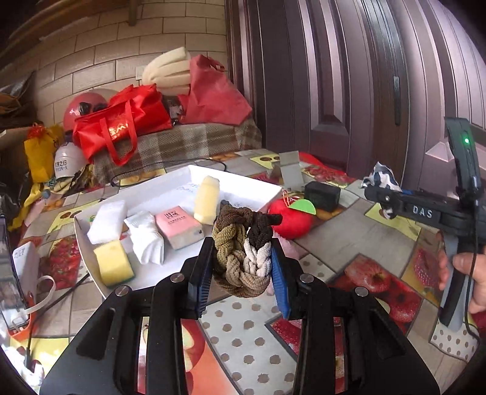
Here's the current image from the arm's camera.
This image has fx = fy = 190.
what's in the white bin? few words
pale blocks, a pink block and a crumpled white item
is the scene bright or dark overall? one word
bright
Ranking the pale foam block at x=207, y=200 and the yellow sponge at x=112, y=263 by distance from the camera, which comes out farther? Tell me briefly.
I'd go with the pale foam block.
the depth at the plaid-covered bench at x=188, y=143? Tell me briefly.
Depth: 707 millimetres.
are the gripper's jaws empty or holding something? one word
holding
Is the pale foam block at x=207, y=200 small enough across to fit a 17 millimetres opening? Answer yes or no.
no
